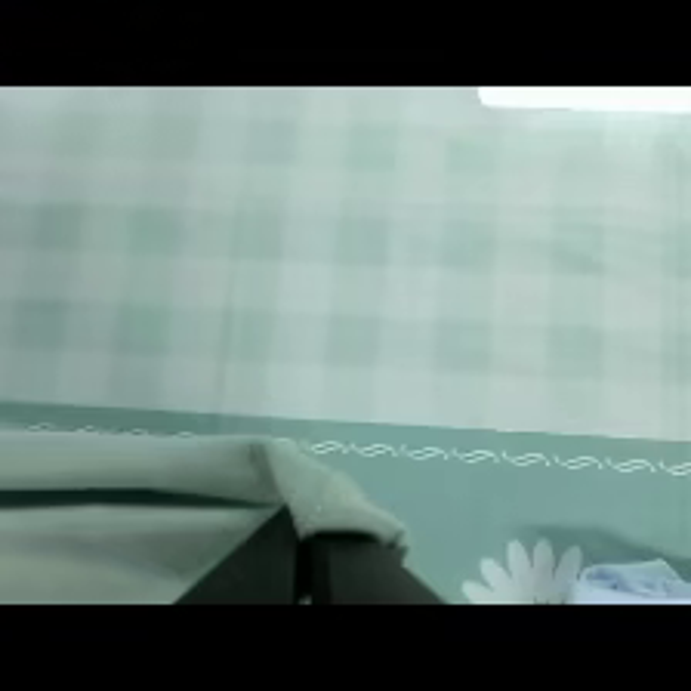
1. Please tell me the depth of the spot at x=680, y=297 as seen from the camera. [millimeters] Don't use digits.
Five hundred thirty millimetres
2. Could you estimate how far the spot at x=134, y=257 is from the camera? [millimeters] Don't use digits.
Five hundred sixty-four millimetres
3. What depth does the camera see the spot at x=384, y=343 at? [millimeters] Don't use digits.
Five hundred thirty-six millimetres
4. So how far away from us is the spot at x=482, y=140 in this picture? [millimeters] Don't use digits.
Five hundred sixty-three millimetres
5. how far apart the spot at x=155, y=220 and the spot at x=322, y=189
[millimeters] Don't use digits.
One hundred thirty-six millimetres
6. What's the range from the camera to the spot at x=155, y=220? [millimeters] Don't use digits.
Five hundred seventy millimetres
